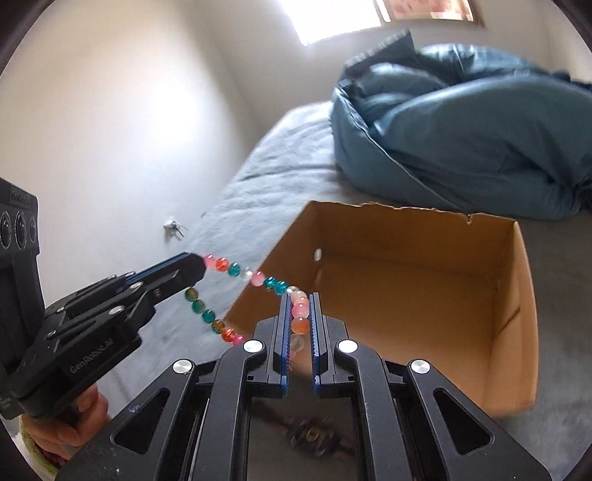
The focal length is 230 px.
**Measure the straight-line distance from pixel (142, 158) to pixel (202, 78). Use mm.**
~746 millimeters

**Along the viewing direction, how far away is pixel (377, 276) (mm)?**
It's about 295 millimeters away.

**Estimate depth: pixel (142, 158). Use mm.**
It's roughly 1025 millimeters from the lens.

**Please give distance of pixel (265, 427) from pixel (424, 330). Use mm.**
Around 208 millimeters, point to point.

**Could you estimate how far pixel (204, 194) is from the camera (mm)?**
Estimated at 1425 millimeters.

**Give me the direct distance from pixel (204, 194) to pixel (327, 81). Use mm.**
My estimate is 1205 millimeters.

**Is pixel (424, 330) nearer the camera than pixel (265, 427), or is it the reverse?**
Pixel (265, 427), it seems.

